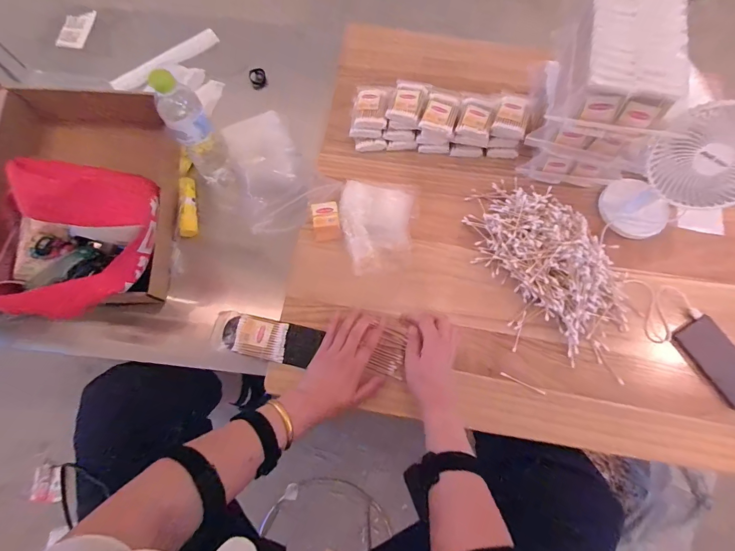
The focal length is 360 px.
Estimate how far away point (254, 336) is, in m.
0.567
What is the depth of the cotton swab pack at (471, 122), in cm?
65.2
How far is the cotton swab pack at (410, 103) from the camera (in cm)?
65.6
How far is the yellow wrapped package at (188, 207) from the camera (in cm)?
69.5
